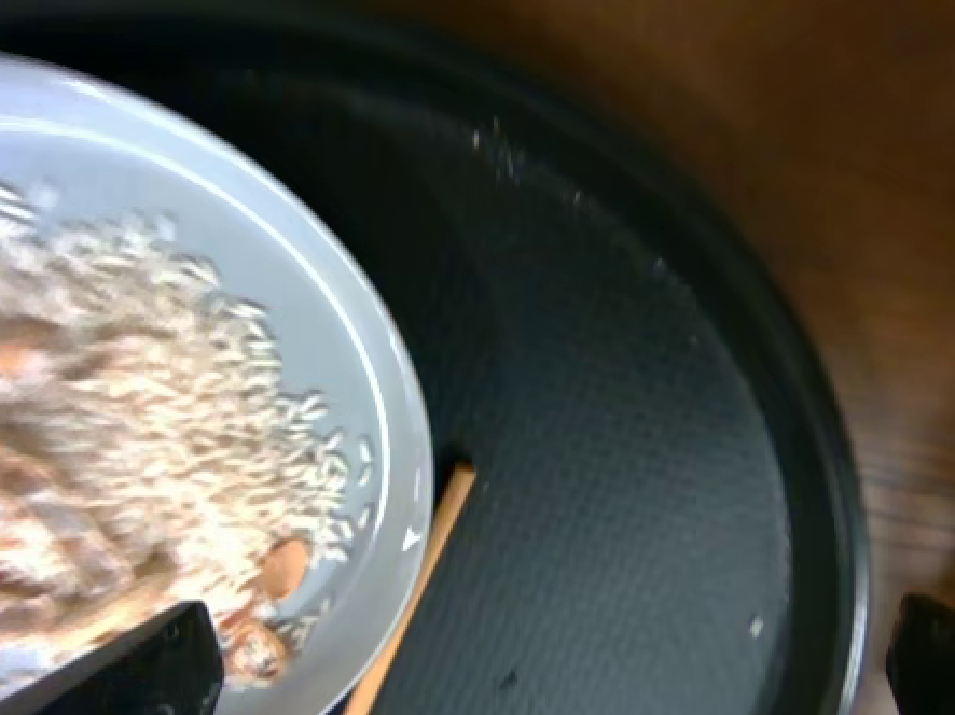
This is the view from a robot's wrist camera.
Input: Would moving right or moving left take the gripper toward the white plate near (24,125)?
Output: Left
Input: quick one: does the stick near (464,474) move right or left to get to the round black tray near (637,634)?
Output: Right
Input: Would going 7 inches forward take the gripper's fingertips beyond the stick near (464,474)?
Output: Yes
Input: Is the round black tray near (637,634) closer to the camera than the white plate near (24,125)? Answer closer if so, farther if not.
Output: Farther
